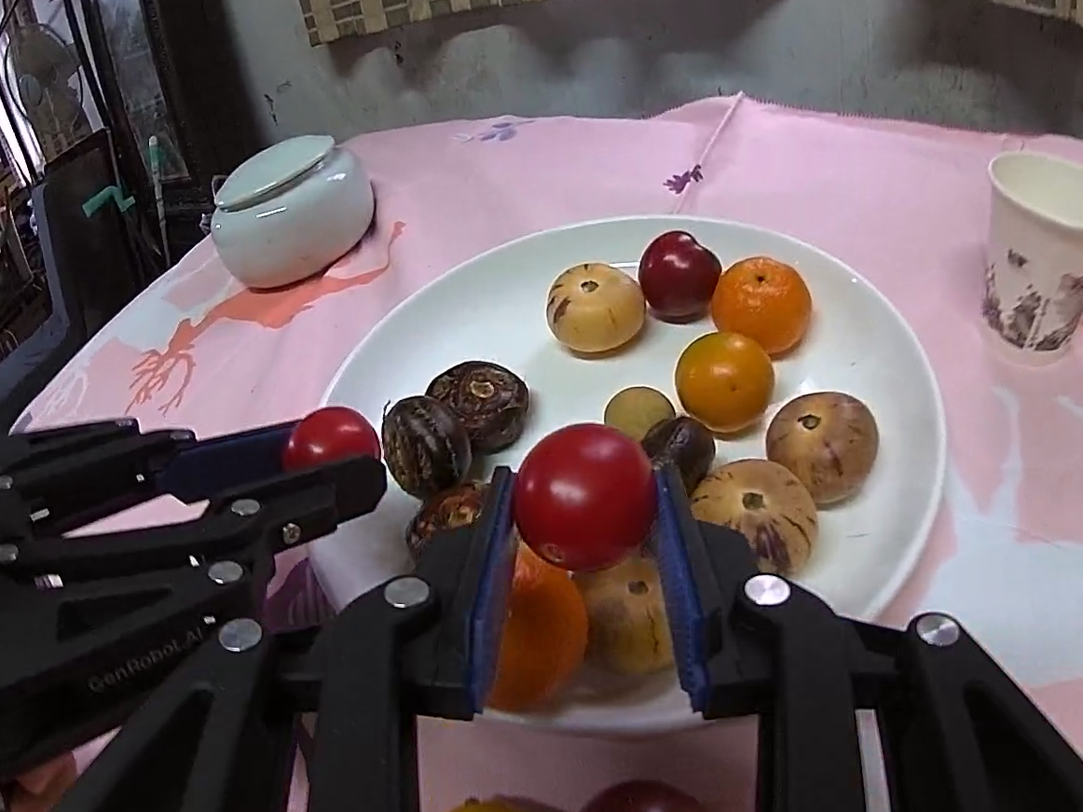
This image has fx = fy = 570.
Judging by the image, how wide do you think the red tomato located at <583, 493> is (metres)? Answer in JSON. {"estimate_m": 0.028}
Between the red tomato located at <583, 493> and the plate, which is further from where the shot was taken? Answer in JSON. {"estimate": "plate"}
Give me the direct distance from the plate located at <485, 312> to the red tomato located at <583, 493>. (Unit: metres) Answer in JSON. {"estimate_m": 0.205}
